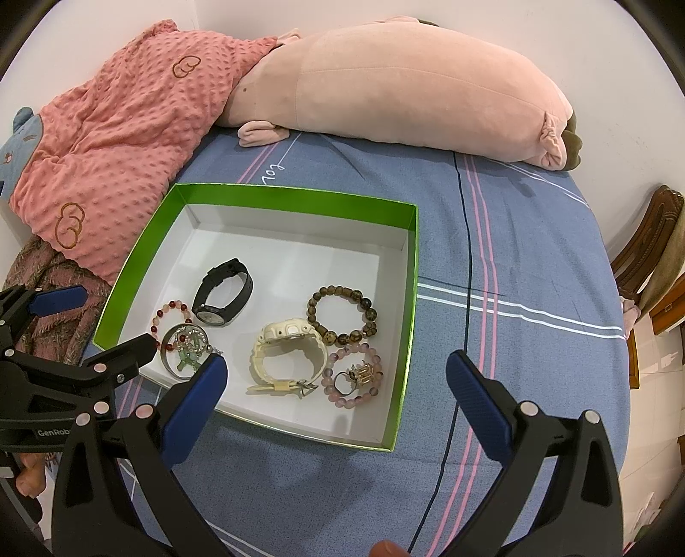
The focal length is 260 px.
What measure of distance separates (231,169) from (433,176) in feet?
1.042

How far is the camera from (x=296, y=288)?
0.893ft

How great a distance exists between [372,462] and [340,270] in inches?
7.71

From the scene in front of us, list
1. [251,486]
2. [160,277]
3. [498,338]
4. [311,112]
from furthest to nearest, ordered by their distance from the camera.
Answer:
1. [311,112]
2. [160,277]
3. [498,338]
4. [251,486]

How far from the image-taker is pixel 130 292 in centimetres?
21.7

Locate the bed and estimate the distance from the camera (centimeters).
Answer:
[527,274], 27.7 centimeters

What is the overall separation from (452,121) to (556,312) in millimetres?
305

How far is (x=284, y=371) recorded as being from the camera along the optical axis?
23.1 centimetres

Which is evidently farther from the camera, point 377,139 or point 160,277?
point 377,139

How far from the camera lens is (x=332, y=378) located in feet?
0.747

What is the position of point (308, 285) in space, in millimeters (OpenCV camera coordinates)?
(-31, 6, 274)

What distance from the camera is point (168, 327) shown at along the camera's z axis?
0.249 meters

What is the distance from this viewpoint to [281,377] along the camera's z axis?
0.748 feet

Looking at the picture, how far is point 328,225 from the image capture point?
278 millimetres

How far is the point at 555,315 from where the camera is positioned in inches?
9.76

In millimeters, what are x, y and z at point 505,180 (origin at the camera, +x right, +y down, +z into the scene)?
(291, -173, 368)

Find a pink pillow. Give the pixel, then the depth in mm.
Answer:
[403,82], 294 mm

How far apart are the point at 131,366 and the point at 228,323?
15.4 centimetres

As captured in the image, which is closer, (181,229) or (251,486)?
(251,486)
